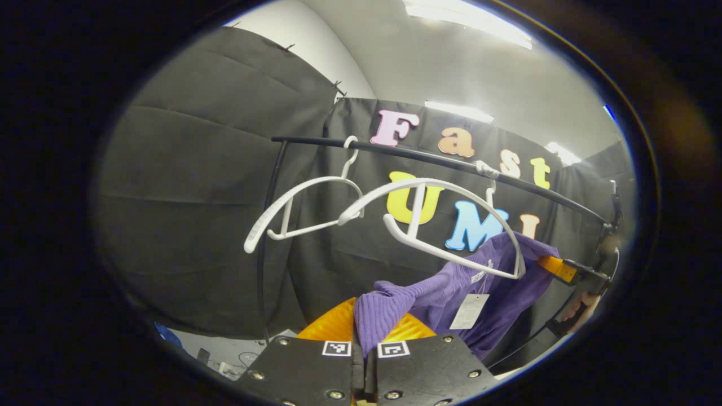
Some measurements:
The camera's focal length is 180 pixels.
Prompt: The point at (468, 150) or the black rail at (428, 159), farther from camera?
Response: the point at (468, 150)

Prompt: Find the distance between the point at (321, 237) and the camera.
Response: 968 mm

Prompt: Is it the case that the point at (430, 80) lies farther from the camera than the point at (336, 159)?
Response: yes

